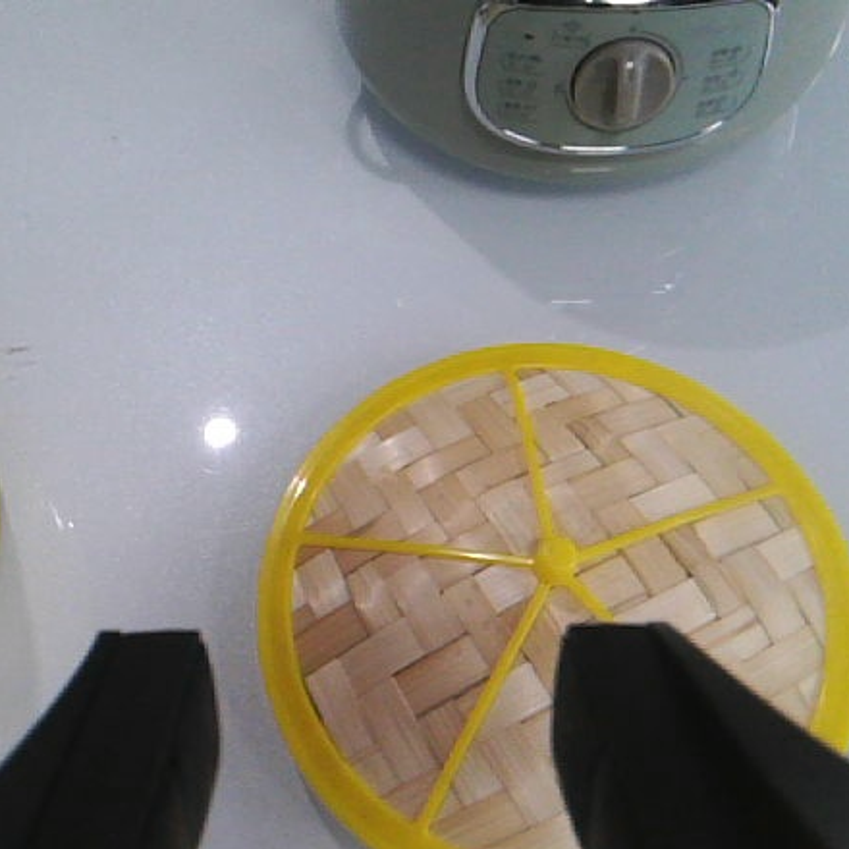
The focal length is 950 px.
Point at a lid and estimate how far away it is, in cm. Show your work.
Location: (518, 492)
Endpoints: (308, 775), (783, 451)
Apparent size = √((783 − 308)² + (775 − 451)²) = 575 px
Physical size ≈ 22.1 cm
Depth = focal length × physical size / apparent size = 950 × 22.1 / 575 = 36.5 cm
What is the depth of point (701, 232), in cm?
45.8
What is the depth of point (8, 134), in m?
0.52
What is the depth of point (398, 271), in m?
0.46
